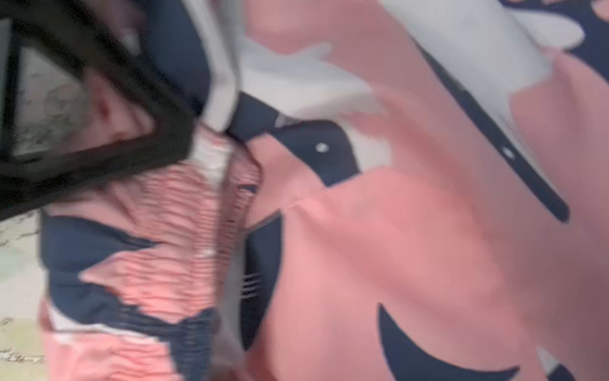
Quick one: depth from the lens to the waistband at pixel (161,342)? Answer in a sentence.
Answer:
The camera is 11.5 centimetres from the waistband at pixel (161,342).
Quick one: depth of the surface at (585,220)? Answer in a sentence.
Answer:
The camera is 17.5 centimetres from the surface at (585,220).
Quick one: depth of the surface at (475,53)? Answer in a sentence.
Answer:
The camera is 18.5 centimetres from the surface at (475,53).
